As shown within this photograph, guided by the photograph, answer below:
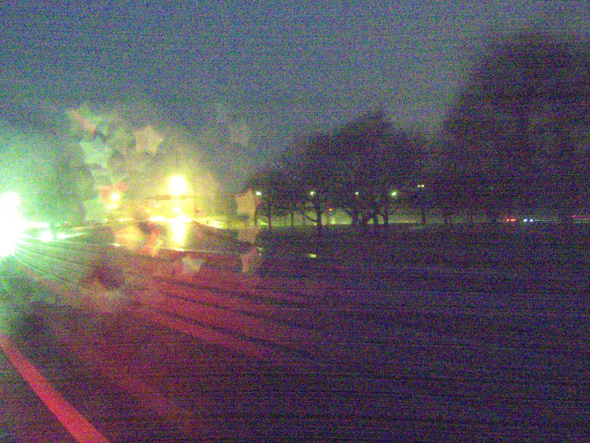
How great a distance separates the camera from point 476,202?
17.2 metres

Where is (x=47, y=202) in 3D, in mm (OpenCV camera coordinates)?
(-45068, -3406, 63665)

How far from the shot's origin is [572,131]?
17.8m

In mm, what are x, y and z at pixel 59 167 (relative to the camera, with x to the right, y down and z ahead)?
(-44854, -9955, 66778)

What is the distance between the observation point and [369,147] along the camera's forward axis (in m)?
30.3

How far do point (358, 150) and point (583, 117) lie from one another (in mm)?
16029

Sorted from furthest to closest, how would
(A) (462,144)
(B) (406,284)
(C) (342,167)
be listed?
1. (C) (342,167)
2. (A) (462,144)
3. (B) (406,284)

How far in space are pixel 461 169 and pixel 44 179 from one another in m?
72.3

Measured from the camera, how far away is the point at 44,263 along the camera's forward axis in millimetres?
6665

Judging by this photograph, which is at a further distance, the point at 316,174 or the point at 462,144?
the point at 316,174

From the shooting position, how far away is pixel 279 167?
1785 inches

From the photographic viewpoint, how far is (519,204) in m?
20.4

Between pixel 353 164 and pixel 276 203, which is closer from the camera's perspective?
pixel 353 164

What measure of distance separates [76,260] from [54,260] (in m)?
1.02

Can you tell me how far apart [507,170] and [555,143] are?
201cm

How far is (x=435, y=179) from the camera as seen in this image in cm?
1973

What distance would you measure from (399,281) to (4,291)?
978 centimetres

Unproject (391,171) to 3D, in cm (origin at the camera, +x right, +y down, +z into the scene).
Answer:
(704, -355, 2763)

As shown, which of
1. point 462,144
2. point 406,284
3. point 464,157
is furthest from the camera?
point 464,157

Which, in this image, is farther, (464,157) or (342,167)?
(342,167)

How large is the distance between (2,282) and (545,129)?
2113 centimetres

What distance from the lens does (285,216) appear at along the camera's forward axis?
43.7 m

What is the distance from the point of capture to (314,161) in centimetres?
3094
